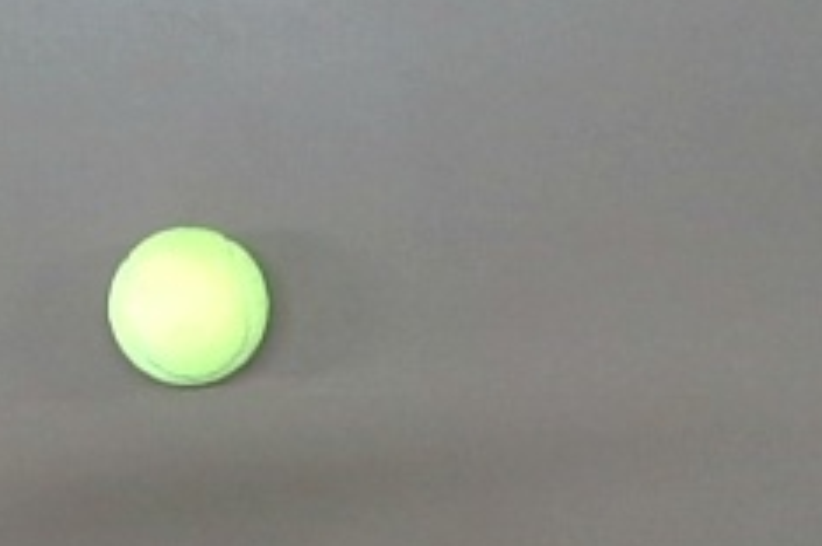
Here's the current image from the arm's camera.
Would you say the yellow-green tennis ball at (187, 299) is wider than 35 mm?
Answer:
Yep
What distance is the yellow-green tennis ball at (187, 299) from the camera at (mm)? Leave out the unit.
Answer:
542
